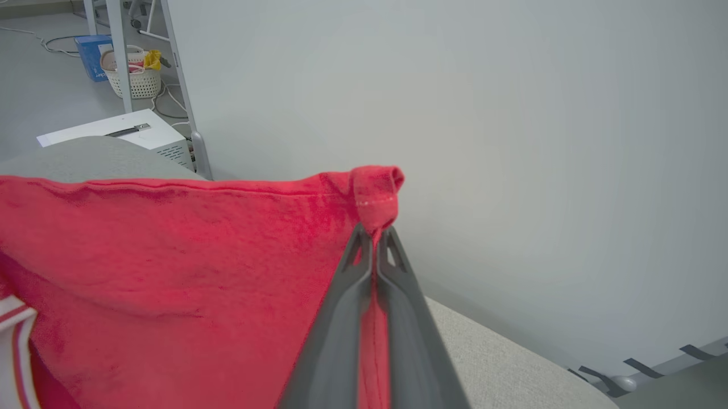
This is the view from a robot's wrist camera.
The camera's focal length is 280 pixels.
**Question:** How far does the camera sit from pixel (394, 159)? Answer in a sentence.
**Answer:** I'd say 50.3 centimeters.

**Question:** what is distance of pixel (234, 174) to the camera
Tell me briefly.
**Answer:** About 84.1 centimeters from the camera.

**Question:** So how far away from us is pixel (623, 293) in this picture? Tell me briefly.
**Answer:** 42.1 centimeters from the camera.

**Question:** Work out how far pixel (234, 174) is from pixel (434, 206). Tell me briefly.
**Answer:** About 61.6 centimeters, straight-line.

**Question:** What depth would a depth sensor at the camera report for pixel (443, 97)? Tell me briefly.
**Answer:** Maybe 40.2 centimeters.

